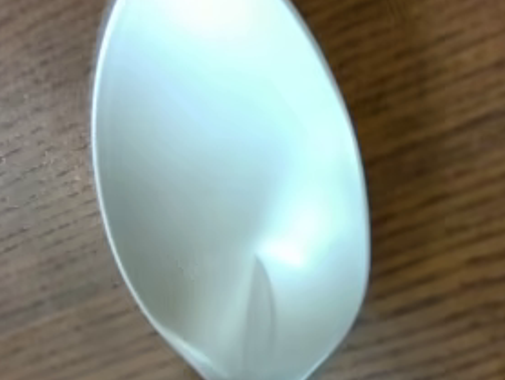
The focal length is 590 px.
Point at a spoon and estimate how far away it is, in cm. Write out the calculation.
Location: (229, 179)
Edge pixels: (122, 271), (368, 213)
Apparent size = sqrt((368 - 122)^2 + (271 - 213)^2) = 253 px
Physical size ≈ 3.7 cm
Depth = focal length * physical size / apparent size = 590 * 3.7 / 253 = 8.6 cm
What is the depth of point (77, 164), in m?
0.094
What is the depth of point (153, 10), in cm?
7.0
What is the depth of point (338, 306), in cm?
8.5
